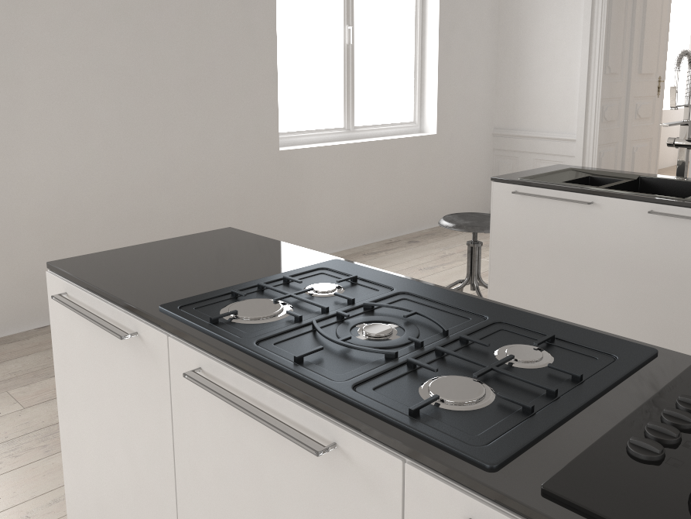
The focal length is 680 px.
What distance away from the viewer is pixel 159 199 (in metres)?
4.17

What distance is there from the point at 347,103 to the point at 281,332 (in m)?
4.24

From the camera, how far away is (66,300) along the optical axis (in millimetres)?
1660

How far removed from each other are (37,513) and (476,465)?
6.10ft

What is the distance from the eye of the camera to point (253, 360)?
121 centimetres

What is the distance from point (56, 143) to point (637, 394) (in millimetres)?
3386

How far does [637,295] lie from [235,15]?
2944mm

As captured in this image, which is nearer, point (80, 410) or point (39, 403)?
point (80, 410)

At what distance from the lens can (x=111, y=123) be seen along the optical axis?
3.86 meters

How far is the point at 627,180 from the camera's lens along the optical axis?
3116 mm

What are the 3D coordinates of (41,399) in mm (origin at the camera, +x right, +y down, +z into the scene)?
(-1295, 591, 2999)

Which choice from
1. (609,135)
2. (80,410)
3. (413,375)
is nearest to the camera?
(413,375)

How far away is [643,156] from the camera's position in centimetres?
641

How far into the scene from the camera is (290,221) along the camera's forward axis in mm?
4934

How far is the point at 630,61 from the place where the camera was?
6.00 meters

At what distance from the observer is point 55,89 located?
3.60 meters

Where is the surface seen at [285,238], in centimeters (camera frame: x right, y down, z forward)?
(-43, -15, 493)

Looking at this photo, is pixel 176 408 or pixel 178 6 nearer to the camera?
pixel 176 408

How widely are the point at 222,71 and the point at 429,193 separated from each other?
7.77ft

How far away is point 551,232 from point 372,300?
1.75 meters

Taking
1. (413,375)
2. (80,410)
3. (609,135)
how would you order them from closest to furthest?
(413,375) < (80,410) < (609,135)

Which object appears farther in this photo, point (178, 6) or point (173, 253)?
point (178, 6)

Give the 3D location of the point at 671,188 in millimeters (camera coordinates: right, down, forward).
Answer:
(1481, -321, 3075)
